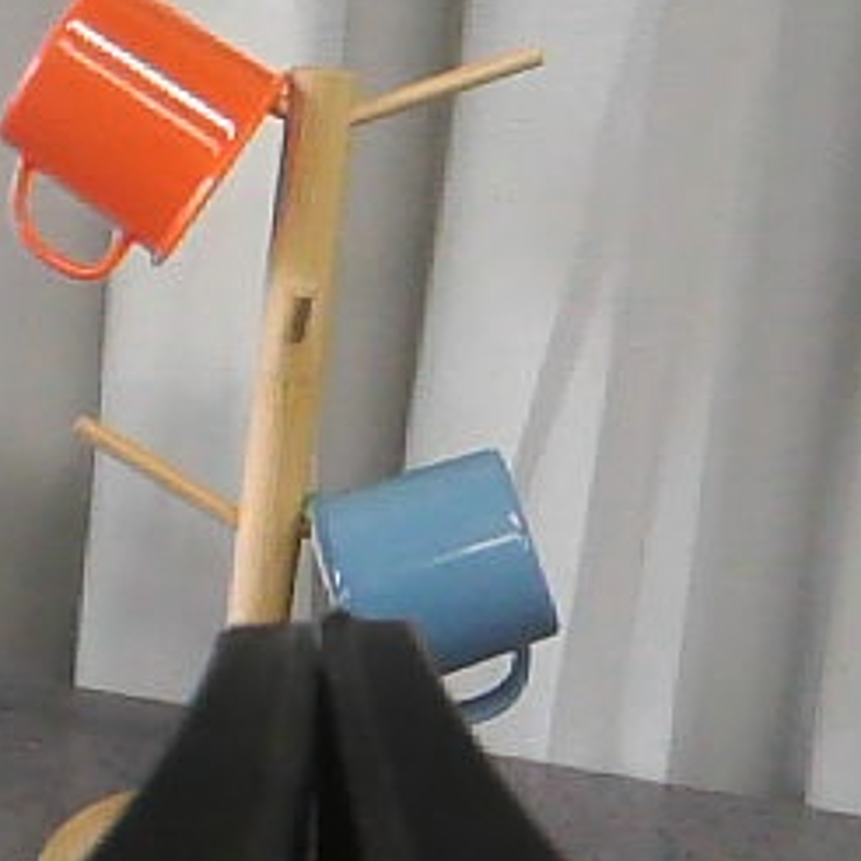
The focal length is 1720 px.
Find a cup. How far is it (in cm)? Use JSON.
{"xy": [131, 110], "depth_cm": 52.6}
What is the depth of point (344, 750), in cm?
9.3
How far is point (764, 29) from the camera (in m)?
0.658
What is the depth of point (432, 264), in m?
0.716
